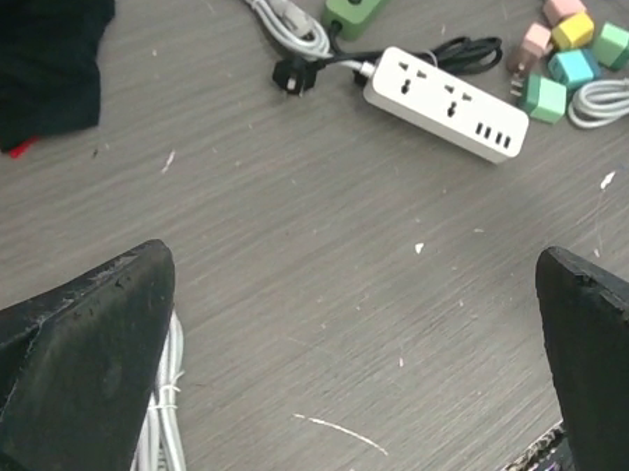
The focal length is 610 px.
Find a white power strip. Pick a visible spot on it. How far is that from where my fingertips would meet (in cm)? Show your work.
Where the fingertips would meet: at (353, 251), depth ≈ 14.9 cm
White power strip: at (410, 90), depth ≈ 56.2 cm
Ahead = object depth - fingertip depth = 56.2 - 14.9 = 41.3 cm
Right of the fingertips ≈ 4.6 cm
Down from the fingertips ≈ -10.0 cm
Distance = √(ahead² + right² + down²) = √(41.3² + 4.6² + (-10.0)²) = 42.7 cm
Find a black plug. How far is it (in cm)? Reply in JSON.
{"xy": [295, 73], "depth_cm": 58.5}
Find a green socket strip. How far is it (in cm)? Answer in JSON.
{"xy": [357, 0], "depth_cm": 64.8}
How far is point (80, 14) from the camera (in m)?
0.559
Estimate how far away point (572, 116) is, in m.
0.662
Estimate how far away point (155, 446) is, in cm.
42.3
